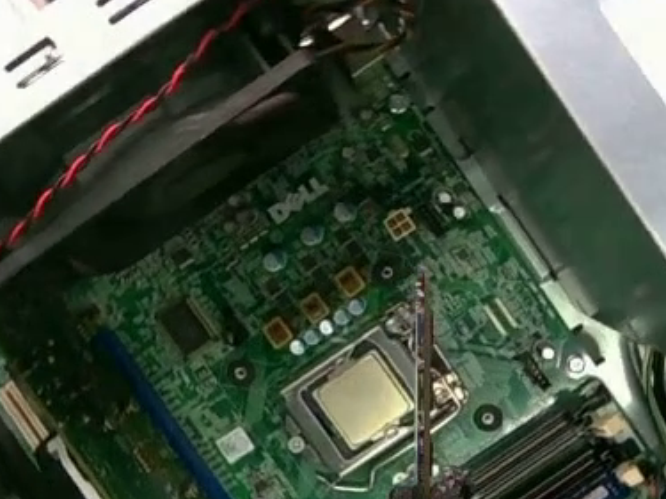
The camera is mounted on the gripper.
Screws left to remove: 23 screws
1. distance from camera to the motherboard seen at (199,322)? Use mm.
The camera is 300 mm from the motherboard seen at (199,322).
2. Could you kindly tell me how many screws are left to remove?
There are 23 screws left to remove.
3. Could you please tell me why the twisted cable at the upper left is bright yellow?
It's actually red and black.
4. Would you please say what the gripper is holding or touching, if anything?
No gripper can be clearly made out in the photo, so I can't see it holding or touching anything.
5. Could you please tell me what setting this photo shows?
It shows the inside of an open computer case.
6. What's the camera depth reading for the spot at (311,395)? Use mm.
It's 295 mm away.
